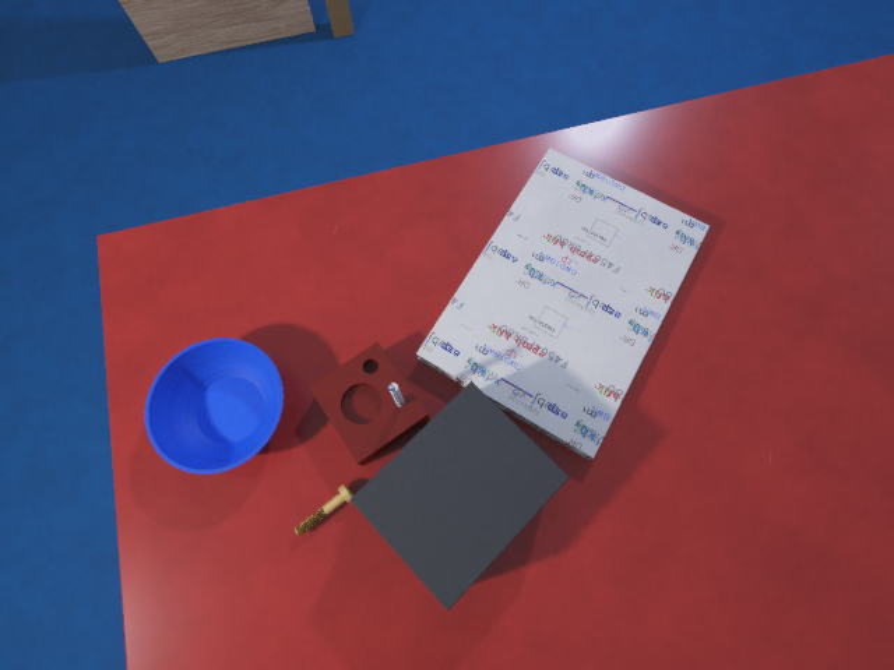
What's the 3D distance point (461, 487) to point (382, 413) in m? 0.09
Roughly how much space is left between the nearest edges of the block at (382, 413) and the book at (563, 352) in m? 0.02
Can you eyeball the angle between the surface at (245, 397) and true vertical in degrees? 90
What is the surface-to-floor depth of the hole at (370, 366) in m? 0.01
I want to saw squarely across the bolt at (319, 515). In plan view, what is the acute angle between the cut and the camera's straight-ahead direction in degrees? 38
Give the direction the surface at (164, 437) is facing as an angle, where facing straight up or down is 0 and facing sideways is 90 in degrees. 64
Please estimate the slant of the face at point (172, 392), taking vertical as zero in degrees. 34
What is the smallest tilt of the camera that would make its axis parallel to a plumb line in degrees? 18
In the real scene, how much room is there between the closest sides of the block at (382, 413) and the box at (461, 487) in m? 0.01
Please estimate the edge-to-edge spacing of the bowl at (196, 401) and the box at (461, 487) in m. 0.08
